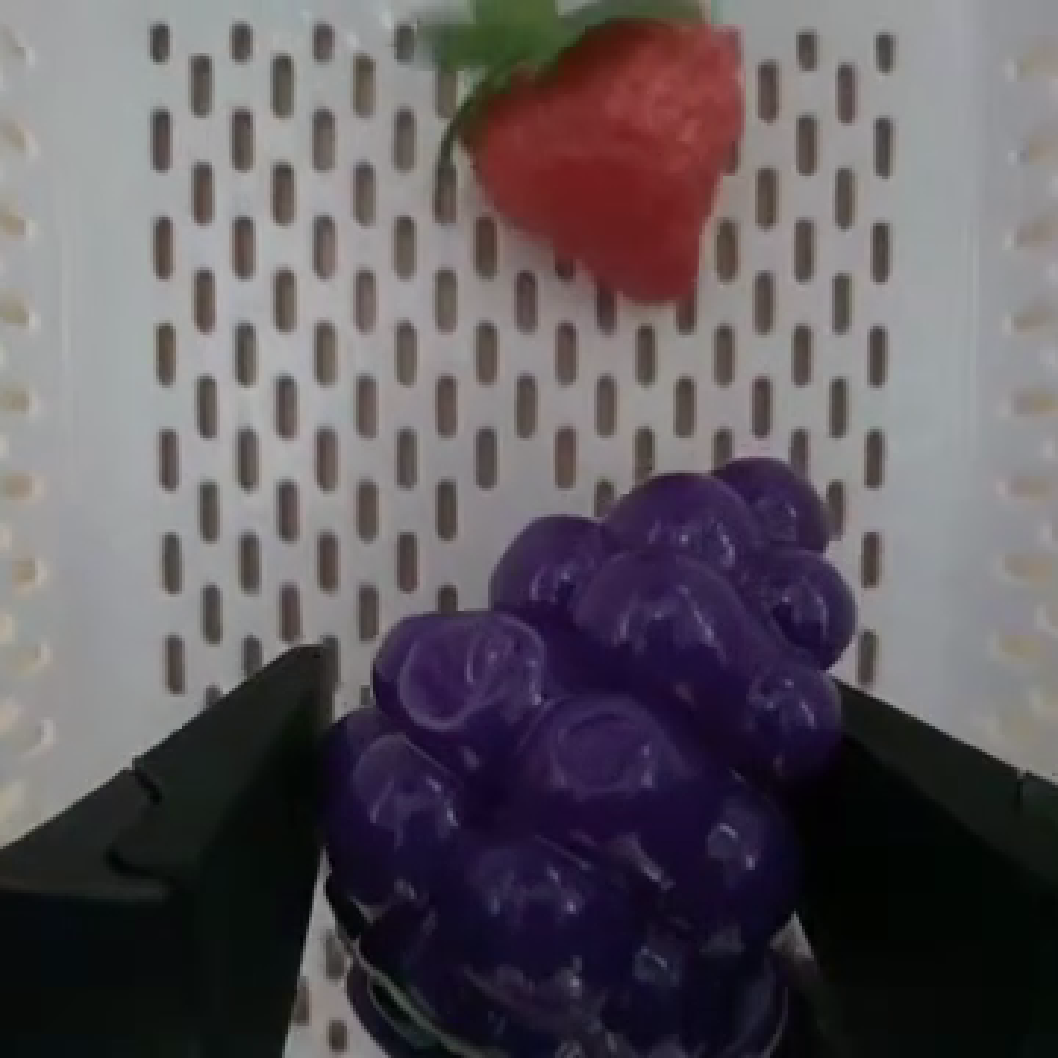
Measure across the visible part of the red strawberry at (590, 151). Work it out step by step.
Actual span ~ 2.8 cm
Opposite edges: (468, 151), (730, 151)
Span in pixels = 730 - 468 = 262 px
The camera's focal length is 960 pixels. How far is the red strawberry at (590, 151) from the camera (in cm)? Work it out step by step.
Depth = focal length * actual span / span in pixels = 960 * 2.8 / 262 = 10.3 cm
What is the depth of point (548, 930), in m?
0.068
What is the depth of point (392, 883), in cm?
7.4
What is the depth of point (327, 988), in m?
0.129
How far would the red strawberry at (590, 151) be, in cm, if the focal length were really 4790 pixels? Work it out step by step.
Depth = focal length * actual span / span in pixels = 4790 * 2.8 / 262 = 51.2 cm
